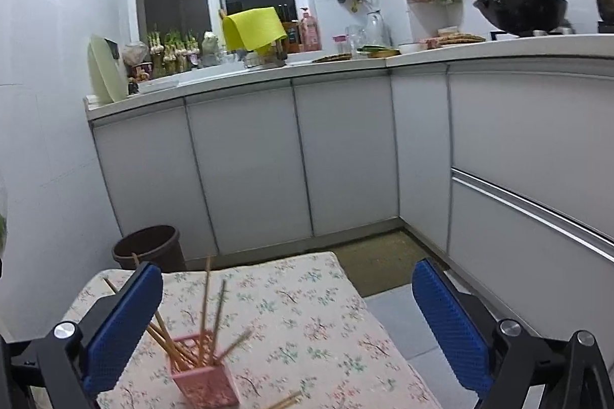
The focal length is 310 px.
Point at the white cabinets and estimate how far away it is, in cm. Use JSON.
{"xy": [243, 166], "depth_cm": 117.9}
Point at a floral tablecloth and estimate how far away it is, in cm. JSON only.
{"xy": [319, 327], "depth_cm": 49.5}
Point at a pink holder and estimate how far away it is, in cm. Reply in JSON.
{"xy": [206, 373], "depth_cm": 32.2}
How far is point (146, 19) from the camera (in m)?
1.572
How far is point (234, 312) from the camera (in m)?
0.563
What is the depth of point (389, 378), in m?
0.361
